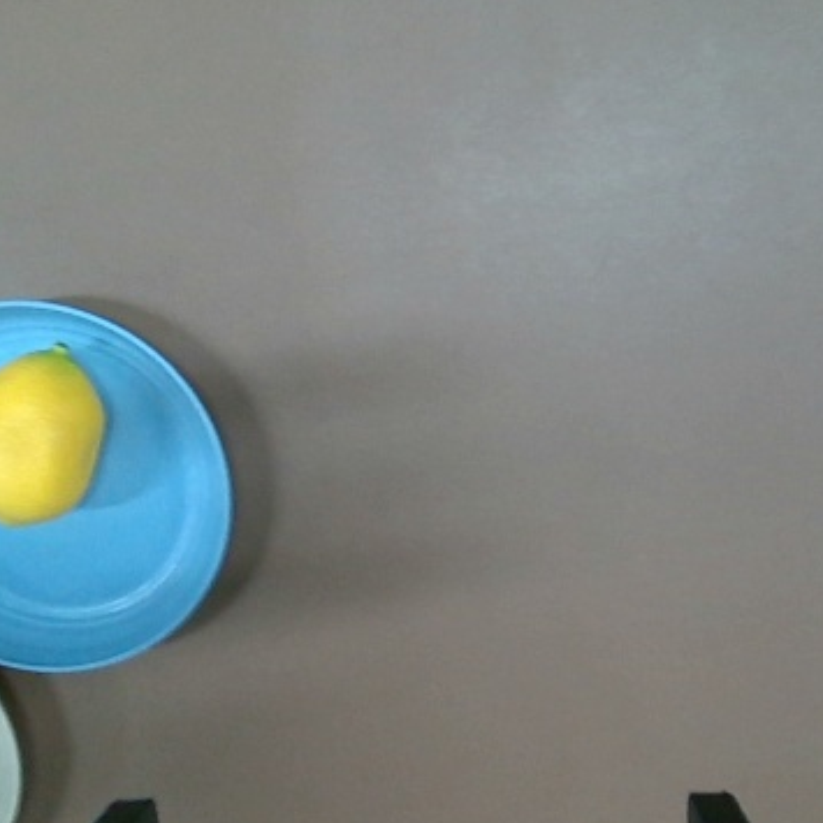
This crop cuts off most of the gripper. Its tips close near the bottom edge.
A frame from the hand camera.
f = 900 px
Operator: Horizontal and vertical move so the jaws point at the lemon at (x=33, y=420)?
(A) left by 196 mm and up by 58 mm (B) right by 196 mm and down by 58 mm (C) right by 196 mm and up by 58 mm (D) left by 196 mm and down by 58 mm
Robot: (A)
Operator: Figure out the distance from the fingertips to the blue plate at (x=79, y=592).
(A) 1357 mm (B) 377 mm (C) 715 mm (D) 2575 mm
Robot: (B)
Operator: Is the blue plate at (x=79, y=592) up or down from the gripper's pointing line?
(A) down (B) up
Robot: (A)
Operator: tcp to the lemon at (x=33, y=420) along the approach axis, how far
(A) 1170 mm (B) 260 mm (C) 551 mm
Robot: (B)
